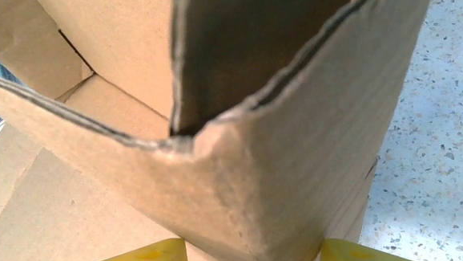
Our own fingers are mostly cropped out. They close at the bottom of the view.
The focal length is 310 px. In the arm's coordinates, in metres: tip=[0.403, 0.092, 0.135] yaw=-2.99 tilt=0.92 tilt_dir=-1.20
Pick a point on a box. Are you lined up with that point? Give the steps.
Box: at (287, 166)
Spot straight below the gripper: (252, 254)
Offset right in the picture ≈ 0.019 m
Offset up in the picture ≈ 0.010 m
Picture right, in the arm's axes = (cos(yaw), sin(yaw)) = (cos(-2.99), sin(-2.99)) = (-0.989, -0.151)
Picture up, in the arm's axes = (-sin(yaw), cos(yaw)) = (0.151, -0.989)
Move = offset right * picture right + offset up * picture up = 0.019 * (-0.989, -0.151) + 0.010 * (0.151, -0.989) = (-0.017, -0.013) m
Goal = tip + move = (0.403, 0.092) + (-0.017, -0.013) = (0.386, 0.079) m
Distance to move = sqrt((-0.017)^2 + (-0.013)^2) = 0.021 m
Lined up (within 0.02 m)? 0.021 >= 0.02, so no
